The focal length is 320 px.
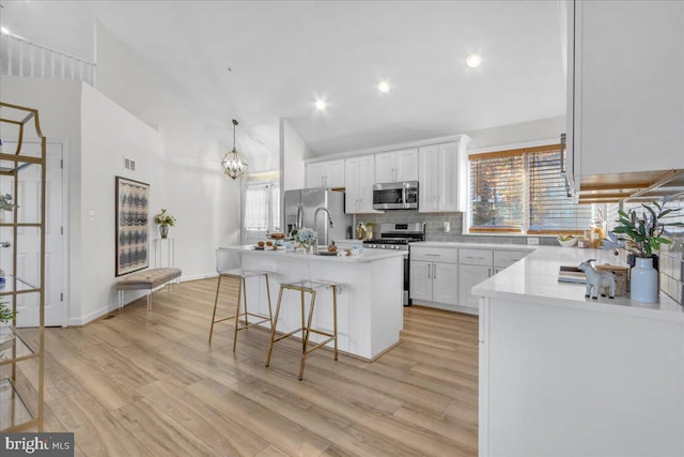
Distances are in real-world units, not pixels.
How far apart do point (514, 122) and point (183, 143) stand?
5.96 metres

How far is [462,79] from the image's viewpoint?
414 cm

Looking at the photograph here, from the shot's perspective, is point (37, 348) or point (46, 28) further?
point (46, 28)

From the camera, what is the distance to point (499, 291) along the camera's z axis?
1.38 m

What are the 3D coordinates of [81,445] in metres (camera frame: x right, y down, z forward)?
(-1.44, 1.20, 1.79)

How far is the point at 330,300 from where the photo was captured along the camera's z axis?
122 inches

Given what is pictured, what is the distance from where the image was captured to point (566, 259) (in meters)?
2.60

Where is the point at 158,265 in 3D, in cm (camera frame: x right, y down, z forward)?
(-342, 70, 606)

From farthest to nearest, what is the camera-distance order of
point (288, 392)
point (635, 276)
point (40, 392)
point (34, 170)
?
point (34, 170) > point (288, 392) > point (40, 392) > point (635, 276)

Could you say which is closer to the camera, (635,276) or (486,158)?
(635,276)

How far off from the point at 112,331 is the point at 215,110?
4379mm

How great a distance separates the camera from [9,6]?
4.70 m

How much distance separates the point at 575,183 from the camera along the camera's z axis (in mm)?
1220

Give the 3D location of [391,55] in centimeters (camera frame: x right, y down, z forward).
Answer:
(62, -217, 408)

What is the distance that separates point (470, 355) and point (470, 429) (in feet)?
3.78

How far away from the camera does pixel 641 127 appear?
1.02 m

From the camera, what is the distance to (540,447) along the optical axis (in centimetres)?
130

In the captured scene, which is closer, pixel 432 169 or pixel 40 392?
pixel 40 392

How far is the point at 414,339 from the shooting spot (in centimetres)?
340

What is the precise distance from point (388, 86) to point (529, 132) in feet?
6.67

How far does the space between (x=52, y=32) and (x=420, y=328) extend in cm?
707

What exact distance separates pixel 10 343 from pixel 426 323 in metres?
3.62

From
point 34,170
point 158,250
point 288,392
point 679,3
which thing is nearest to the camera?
point 679,3
